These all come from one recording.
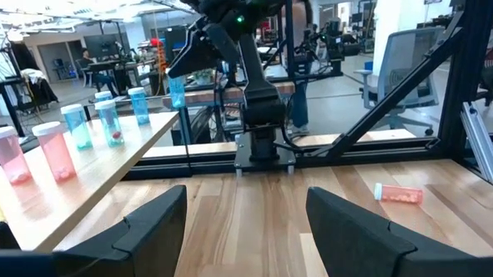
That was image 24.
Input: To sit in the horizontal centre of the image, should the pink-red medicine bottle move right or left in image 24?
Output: Left.
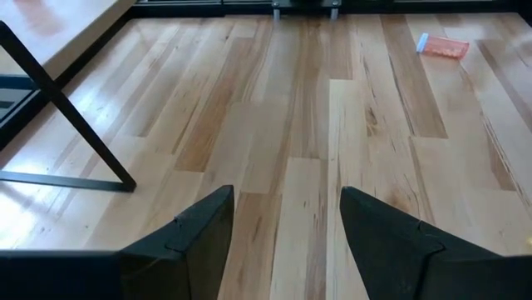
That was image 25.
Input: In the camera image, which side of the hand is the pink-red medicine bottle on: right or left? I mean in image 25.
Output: Right.
